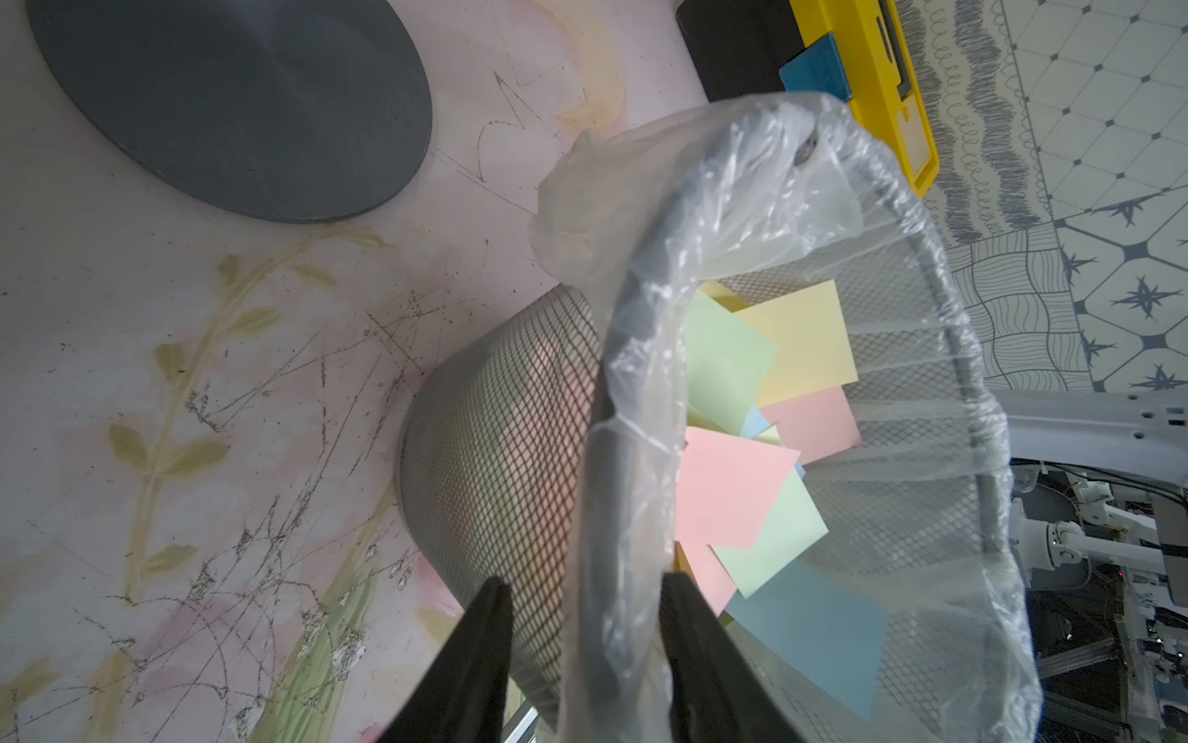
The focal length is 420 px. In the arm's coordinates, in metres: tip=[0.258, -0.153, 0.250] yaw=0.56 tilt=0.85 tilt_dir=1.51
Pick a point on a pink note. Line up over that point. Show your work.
Pink note: pixel (814, 419)
Where the gripper would land: (505, 555)
Offset right in the image ~ 0.173 m
Offset up in the image ~ 0.046 m
Image right, in the arm's axes = (cos(yaw), sin(yaw)) = (cos(0.56), sin(0.56)) = (0.847, 0.531)
Image up, in the arm's axes = (-sin(yaw), cos(yaw)) = (-0.531, 0.847)
Move = offset right * image right + offset up * image up = 0.173 * (0.847, 0.531) + 0.046 * (-0.531, 0.847) = (0.122, 0.131) m
Goal = tip + move = (0.258, -0.153) + (0.122, 0.131) = (0.380, -0.022) m
Distance to move = sqrt(0.122**2 + 0.131**2) = 0.179 m
Lined up to begin with (within 0.02 m)? 0.179 >= 0.02, so no
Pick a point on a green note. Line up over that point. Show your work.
Green note: pixel (727, 349)
Where the gripper would land: (505, 555)
Offset right in the image ~ 0.103 m
Offset up in the image ~ 0.075 m
Image right, in the arm's axes = (cos(yaw), sin(yaw)) = (cos(0.56), sin(0.56)) = (0.847, 0.531)
Image up, in the arm's axes = (-sin(yaw), cos(yaw)) = (-0.531, 0.847)
Move = offset right * image right + offset up * image up = 0.103 * (0.847, 0.531) + 0.075 * (-0.531, 0.847) = (0.047, 0.118) m
Goal = tip + move = (0.258, -0.153) + (0.047, 0.118) = (0.305, -0.035) m
Distance to move = sqrt(0.047**2 + 0.118**2) = 0.127 m
Lined up to begin with (within 0.02 m)? 0.127 >= 0.02, so no
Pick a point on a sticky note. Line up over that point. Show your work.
Sticky note: pixel (814, 620)
Where the gripper would land: (505, 555)
Offset right in the image ~ 0.163 m
Offset up in the image ~ -0.048 m
Image right, in the arm's axes = (cos(yaw), sin(yaw)) = (cos(0.56), sin(0.56)) = (0.847, 0.531)
Image up, in the arm's axes = (-sin(yaw), cos(yaw)) = (-0.531, 0.847)
Move = offset right * image right + offset up * image up = 0.163 * (0.847, 0.531) + (-0.048) * (-0.531, 0.847) = (0.164, 0.046) m
Goal = tip + move = (0.258, -0.153) + (0.164, 0.046) = (0.422, -0.107) m
Distance to move = sqrt(0.164**2 + 0.046**2) = 0.170 m
Lined up to begin with (within 0.02 m)? 0.170 >= 0.02, so no
